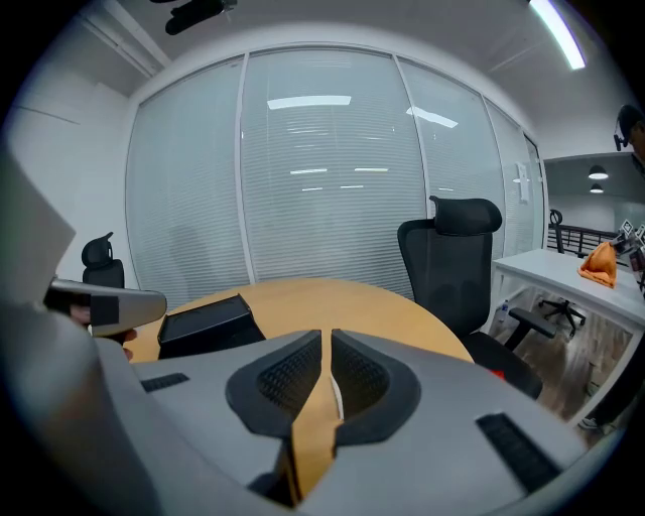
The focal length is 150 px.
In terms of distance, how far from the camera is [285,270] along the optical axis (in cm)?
80.8

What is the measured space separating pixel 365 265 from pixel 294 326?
560 millimetres

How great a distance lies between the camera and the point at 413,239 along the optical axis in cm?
52.8

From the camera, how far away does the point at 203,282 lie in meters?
0.774

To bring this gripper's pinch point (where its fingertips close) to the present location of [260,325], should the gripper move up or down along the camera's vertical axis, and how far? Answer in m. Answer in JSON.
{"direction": "down", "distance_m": 0.144}

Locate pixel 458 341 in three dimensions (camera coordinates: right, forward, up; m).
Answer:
(0.291, 0.249, -0.185)

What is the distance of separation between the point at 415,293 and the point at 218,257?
3.226 feet

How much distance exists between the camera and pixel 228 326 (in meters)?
0.312

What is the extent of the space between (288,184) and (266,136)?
0.308 metres

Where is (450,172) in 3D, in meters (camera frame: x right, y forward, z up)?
(0.835, 0.775, 0.569)

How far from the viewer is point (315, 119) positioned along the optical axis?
658mm

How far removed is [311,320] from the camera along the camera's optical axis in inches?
16.34

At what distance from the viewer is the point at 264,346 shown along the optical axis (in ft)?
0.253

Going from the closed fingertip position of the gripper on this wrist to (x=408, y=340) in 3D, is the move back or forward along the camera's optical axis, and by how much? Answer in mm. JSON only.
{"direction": "forward", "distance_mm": 187}

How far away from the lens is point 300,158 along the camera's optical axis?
0.700 m

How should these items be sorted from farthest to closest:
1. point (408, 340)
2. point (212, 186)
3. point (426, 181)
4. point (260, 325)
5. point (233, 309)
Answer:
point (426, 181)
point (212, 186)
point (260, 325)
point (233, 309)
point (408, 340)

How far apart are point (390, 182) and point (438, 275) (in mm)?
553

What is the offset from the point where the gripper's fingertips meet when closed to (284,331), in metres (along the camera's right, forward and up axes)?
(-0.103, 0.268, -0.142)

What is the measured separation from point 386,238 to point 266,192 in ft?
2.265

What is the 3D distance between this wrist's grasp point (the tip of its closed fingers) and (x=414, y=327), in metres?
0.343

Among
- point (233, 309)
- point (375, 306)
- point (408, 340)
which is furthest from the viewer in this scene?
point (375, 306)

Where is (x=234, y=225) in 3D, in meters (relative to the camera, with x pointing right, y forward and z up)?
(-0.491, 0.734, 0.173)

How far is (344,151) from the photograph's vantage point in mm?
710

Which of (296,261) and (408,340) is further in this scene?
(296,261)

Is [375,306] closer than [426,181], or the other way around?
[375,306]

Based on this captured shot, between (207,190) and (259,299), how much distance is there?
0.675 m

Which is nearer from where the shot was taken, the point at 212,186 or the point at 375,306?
the point at 375,306
